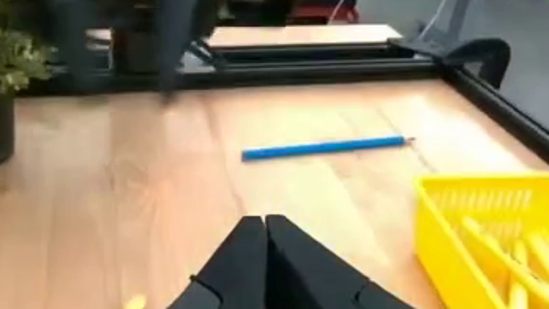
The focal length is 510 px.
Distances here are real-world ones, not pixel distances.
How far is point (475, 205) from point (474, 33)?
3.501 metres

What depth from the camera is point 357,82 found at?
614 mm

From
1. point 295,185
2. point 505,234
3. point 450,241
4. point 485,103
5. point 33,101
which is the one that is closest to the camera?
point 450,241

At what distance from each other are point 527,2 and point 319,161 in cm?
454.5

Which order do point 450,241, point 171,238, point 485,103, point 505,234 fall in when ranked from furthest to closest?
point 485,103 > point 505,234 > point 171,238 > point 450,241

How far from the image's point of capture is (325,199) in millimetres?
422

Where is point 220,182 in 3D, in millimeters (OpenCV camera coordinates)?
(-47, 23, 423)

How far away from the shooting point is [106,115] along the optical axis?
48.9 centimetres

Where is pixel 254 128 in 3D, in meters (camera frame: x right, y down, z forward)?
(-0.021, -0.026, 0.501)

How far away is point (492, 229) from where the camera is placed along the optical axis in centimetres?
38.8

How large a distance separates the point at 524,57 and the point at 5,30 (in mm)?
3463

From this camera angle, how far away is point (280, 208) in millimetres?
405

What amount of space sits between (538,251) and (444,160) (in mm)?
142

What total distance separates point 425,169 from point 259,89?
20.1 centimetres

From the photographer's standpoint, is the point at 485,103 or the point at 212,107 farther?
the point at 485,103

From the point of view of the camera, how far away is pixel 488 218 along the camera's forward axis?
384 millimetres

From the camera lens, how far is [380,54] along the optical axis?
660 millimetres

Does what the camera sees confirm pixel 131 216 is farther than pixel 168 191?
No

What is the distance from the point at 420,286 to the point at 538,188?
0.114 metres

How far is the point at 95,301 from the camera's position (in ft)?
1.004

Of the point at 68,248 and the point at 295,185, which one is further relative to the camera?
the point at 295,185

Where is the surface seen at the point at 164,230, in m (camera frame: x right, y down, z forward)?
(-0.081, 0.056, 0.366)

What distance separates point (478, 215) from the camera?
0.381 m
